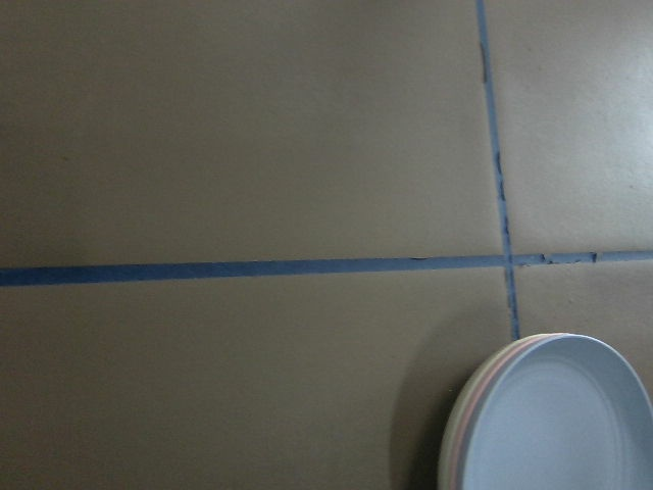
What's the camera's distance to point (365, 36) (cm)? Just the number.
37.5
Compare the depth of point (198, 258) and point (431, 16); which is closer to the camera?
point (198, 258)
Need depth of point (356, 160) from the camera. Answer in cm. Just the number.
36.0
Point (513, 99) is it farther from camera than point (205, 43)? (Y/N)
Y
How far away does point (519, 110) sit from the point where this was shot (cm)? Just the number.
44.8
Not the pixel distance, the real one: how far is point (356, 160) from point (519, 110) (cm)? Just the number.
19.3
